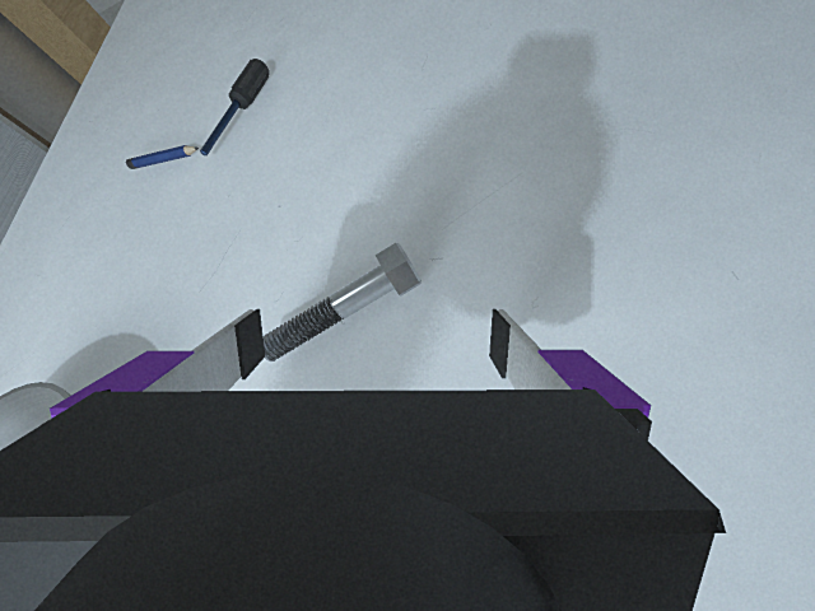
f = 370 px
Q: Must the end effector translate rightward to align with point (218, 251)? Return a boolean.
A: false
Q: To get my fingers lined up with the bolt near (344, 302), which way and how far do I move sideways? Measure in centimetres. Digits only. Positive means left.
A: 2.0
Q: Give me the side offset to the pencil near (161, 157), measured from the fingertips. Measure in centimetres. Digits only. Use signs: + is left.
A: 22.6
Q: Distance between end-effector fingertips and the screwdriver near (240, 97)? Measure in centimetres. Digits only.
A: 32.0
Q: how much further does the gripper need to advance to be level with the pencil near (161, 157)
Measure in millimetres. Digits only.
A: 241
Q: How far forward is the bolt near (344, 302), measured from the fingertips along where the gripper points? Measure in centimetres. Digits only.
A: 3.9
